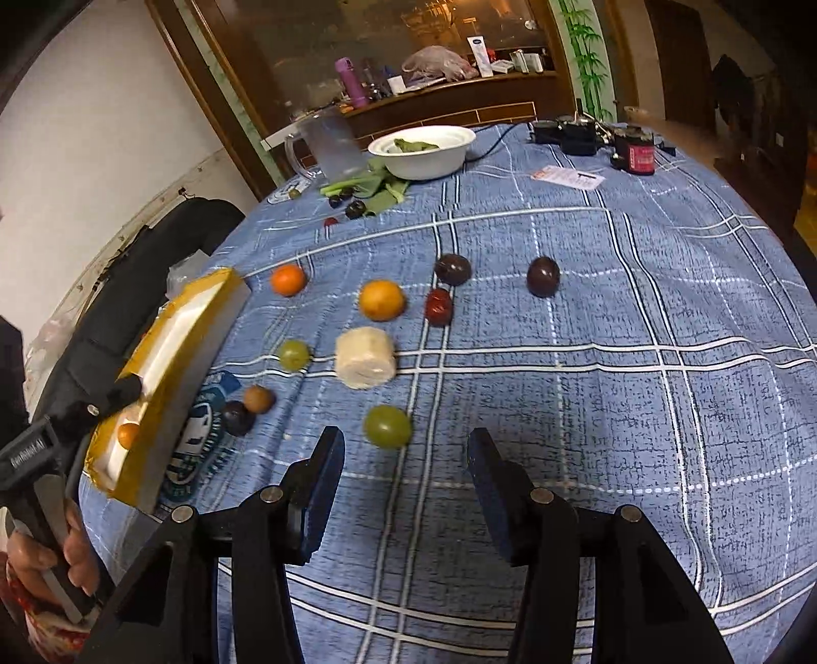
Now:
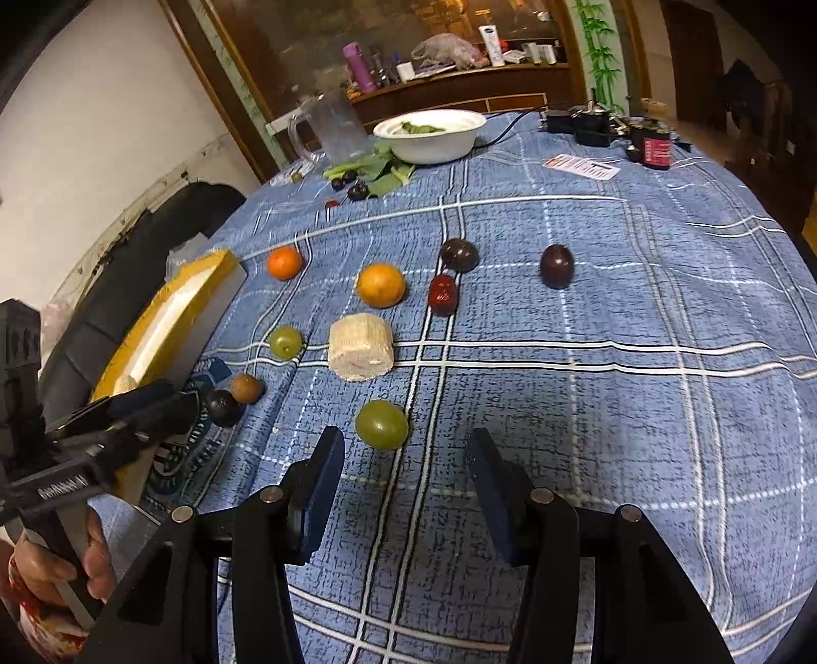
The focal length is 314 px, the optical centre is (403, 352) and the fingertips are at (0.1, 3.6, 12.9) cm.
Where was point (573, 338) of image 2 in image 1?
[558, 342]
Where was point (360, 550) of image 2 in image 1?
[370, 541]
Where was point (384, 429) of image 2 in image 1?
[389, 431]
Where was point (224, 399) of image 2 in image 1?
[237, 409]
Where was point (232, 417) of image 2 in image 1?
[245, 425]
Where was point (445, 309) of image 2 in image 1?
[440, 320]
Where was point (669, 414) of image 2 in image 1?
[650, 407]
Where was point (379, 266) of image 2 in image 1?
[378, 282]
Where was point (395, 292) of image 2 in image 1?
[394, 306]
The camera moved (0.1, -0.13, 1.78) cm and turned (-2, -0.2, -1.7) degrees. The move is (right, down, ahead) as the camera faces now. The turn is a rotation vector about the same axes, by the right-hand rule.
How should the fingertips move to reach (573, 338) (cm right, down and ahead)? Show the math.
Same point in image 1: (558, 342)
Lens distortion: too large to triangulate
Estimated depth ≈ 15.8 cm
Right of the camera ≈ 9.5 cm
Down from the camera ≈ -0.8 cm
From the fingertips = (right, down, depth) - fingertips = (9.5, -0.8, 15.8) - (0.1, 3.6, 12.9) = (9.4, -4.4, 2.9) cm
Between the fingers? no
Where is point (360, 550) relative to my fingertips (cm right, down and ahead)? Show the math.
Same point in image 1: (370, 541)
Lens distortion: too large to triangulate
Estimated depth ≈ 12.5 cm
Right of the camera ≈ -2.0 cm
Down from the camera ≈ 9.3 cm
From the fingertips = (right, down, depth) - fingertips = (-2.0, 9.3, 12.5) - (0.1, 3.6, 12.9) = (-2.1, 5.7, -0.4) cm
Between the fingers? no
